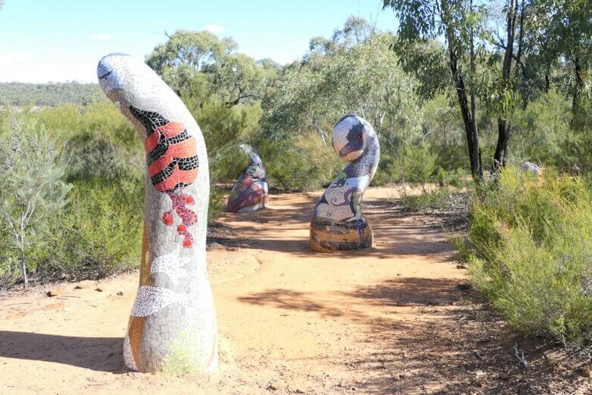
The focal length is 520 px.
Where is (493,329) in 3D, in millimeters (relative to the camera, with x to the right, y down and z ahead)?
(1915, 1279, 5040)

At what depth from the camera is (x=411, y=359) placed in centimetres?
451

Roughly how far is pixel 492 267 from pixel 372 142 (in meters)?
3.80

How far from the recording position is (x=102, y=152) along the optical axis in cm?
1235

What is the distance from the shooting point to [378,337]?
513 cm

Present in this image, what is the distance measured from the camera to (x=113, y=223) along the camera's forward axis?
7721 mm

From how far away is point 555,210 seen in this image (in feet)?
19.1

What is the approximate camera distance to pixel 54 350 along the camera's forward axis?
15.6ft

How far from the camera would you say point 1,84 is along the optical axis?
5460 cm

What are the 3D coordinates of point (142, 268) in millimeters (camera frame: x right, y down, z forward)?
(-1219, 564, 4142)

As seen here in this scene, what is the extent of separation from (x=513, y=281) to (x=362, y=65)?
1189 centimetres

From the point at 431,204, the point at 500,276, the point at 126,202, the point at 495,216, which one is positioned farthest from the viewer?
the point at 431,204

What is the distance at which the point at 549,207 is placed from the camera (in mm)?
5990

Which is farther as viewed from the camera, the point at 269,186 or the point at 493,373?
the point at 269,186

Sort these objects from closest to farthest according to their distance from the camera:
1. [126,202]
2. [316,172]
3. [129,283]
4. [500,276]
[500,276], [129,283], [126,202], [316,172]

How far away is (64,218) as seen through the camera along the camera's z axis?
757cm

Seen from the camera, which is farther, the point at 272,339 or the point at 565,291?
the point at 272,339

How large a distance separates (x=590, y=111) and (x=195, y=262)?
689 cm

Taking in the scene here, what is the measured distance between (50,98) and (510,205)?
46900mm

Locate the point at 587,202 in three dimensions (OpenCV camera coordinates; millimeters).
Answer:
(2990, 54, 5338)

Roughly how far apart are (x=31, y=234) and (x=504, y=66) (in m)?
8.79

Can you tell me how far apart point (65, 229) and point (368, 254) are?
4.67 metres

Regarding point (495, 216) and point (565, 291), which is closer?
point (565, 291)
